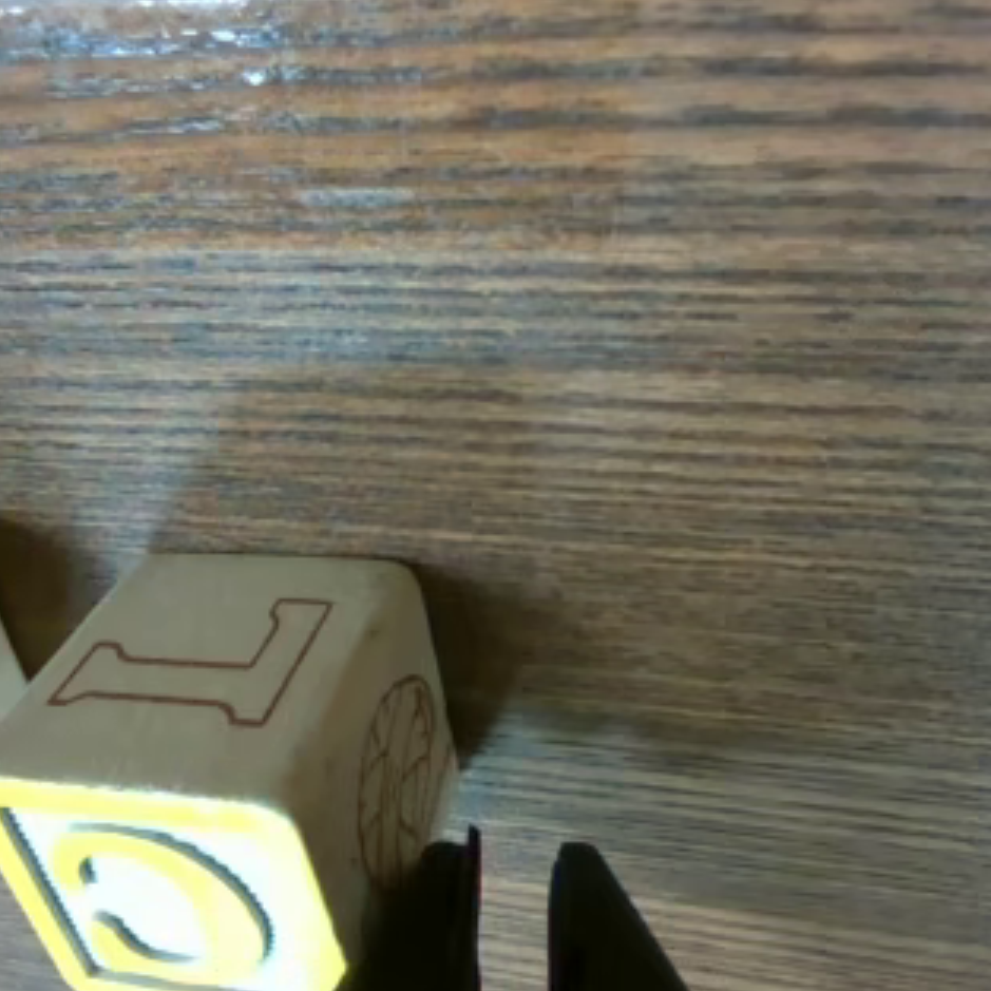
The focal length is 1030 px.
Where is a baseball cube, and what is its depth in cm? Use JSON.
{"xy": [210, 780], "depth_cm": 7.7}
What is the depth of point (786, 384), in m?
0.078
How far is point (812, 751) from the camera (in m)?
0.097
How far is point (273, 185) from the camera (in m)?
0.078
